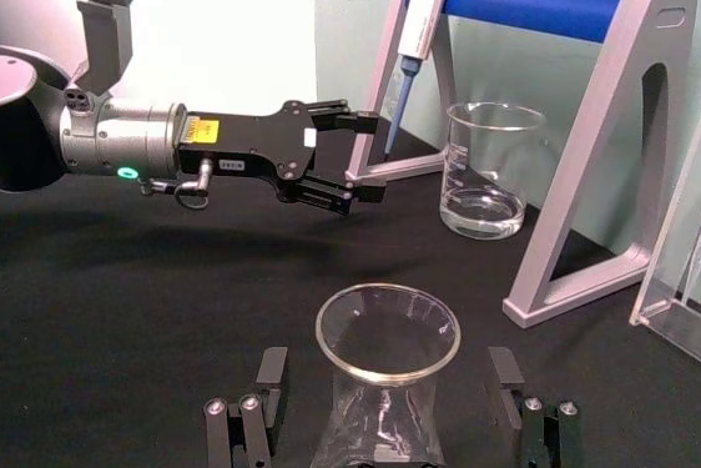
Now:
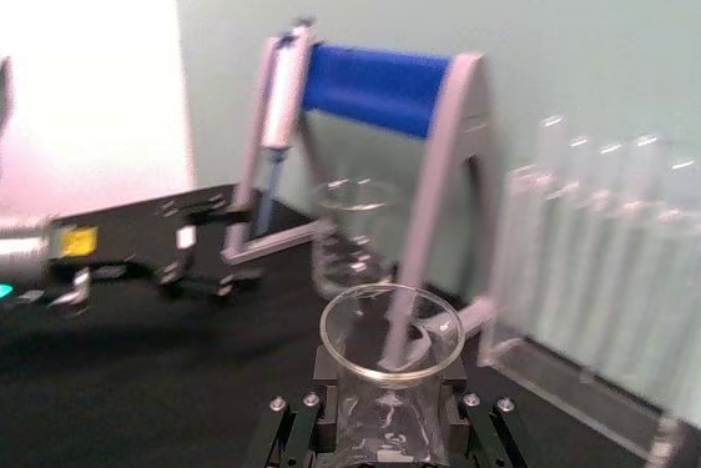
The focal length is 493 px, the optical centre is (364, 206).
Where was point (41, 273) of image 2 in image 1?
[170, 157]
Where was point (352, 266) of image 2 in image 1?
[481, 199]
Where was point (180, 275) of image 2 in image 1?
[302, 174]
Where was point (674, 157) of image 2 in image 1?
out of view
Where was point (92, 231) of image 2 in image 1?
[219, 121]
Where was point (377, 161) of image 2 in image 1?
[520, 86]
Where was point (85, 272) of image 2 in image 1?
[210, 161]
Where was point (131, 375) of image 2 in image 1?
[248, 277]
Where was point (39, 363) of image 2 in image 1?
[166, 255]
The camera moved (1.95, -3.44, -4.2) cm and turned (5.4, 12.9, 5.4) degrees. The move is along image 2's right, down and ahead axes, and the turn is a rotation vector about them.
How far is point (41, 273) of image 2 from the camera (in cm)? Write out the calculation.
In image 1: (170, 157)
Lens distortion: small
With the camera's turn undone = (170, 157) rotated by (-5.4, -12.9, -5.4) degrees = (26, 227)
Parallax in y = 227 - 273 = -46 px
Pixels from centre = 227 - 206 = 21 px
Depth = (focal length × move down - pixels from centre × move ahead) / parallax = (493 × (-3.44) - 21 × (-4.2)) / (-46) = (-1695.92 - (-88.2)) / (-46) = -1607.72 / (-46) = 35.0 cm
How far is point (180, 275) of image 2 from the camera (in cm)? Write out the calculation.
In image 1: (302, 174)
Lens distortion: small
With the camera's turn undone = (302, 174) rotated by (-5.4, -12.9, -5.4) degrees = (183, 232)
Parallax in y = 232 - 275 = -43 px
Pixels from centre = 232 - 206 = 26 px
Depth = (focal length × move down - pixels from centre × move ahead) / parallax = (493 × (-3.44) - 26 × (-4.2)) / (-43) = (-1695.92 - (-109.2)) / (-43) = -1586.72 / (-43) = 36.9 cm
